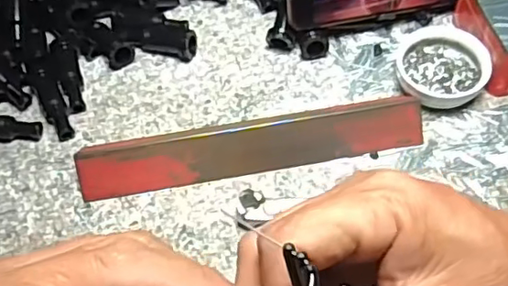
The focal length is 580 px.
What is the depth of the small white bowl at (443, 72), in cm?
47.3
